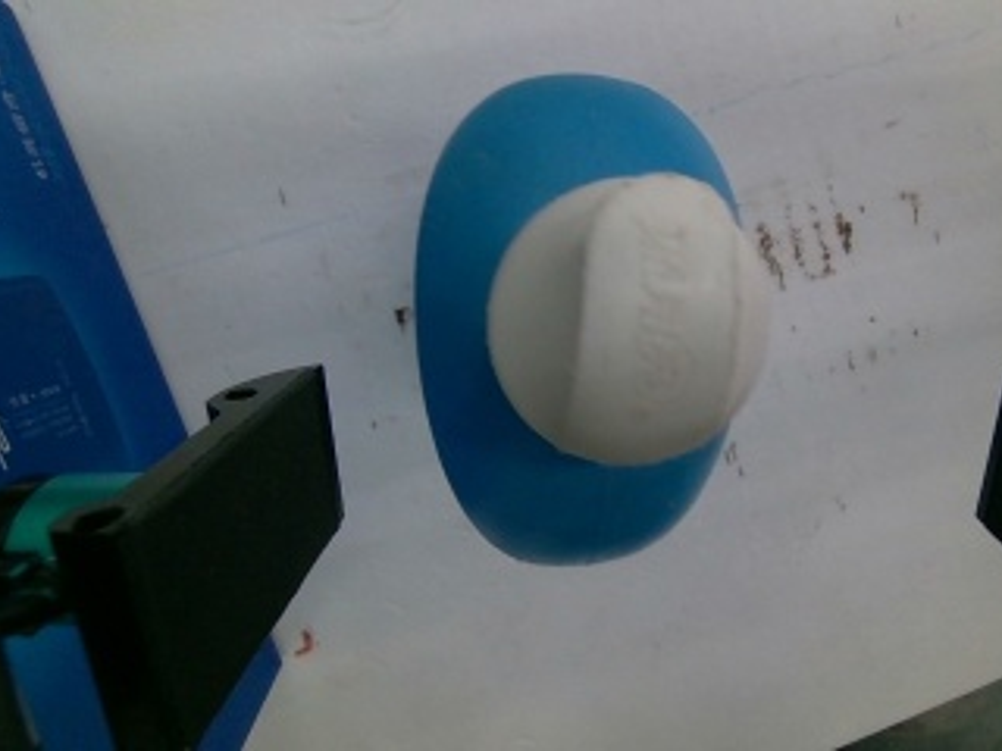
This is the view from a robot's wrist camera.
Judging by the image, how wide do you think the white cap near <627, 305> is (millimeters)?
My estimate is 29mm.
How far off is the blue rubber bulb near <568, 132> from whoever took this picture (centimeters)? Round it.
Approximately 9cm.
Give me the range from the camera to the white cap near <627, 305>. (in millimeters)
Maybe 67mm.
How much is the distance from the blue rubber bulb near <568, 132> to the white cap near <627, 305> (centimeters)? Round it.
Estimated: 4cm.
